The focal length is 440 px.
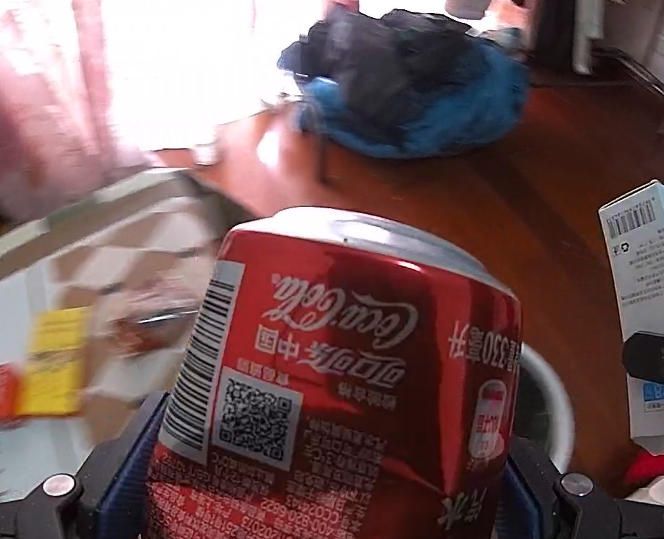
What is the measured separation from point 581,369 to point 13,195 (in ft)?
4.165

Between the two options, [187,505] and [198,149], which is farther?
[198,149]

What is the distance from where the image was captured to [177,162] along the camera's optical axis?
3.603 feet

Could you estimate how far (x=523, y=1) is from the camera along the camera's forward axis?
3.780 ft

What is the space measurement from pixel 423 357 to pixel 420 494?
23 millimetres

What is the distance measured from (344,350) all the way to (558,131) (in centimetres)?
139.1

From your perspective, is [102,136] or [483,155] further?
[483,155]

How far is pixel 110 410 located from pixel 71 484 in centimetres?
26.6

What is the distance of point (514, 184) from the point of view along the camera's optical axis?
104.5 cm

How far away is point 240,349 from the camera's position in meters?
0.076

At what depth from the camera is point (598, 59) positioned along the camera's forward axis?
141.7 centimetres

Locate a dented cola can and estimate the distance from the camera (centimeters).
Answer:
[333,436], 6.8 centimeters

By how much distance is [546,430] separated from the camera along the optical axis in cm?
46.2

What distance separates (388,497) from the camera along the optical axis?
65 millimetres

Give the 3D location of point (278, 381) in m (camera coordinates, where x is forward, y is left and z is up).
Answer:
(0.072, 0.009, -0.019)

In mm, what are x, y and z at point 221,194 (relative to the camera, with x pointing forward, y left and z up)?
(562, 144, 99)

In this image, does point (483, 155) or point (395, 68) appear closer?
point (395, 68)

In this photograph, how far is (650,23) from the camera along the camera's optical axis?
1.140m
